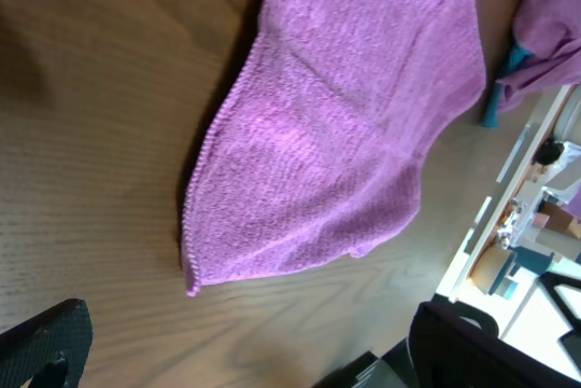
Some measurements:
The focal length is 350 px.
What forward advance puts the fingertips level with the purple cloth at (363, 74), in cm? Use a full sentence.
Counting only the direction the gripper points, the purple cloth at (363, 74) is ahead of the jaw tips by 19.1 centimetres.
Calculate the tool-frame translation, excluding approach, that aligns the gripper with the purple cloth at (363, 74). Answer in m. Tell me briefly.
Shift 0.083 metres right and 0.039 metres up.
